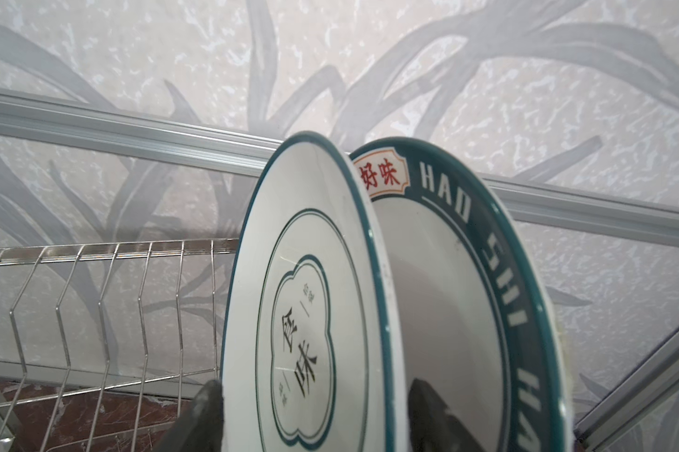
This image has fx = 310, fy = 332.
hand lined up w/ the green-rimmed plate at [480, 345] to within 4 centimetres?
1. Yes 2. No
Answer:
2.
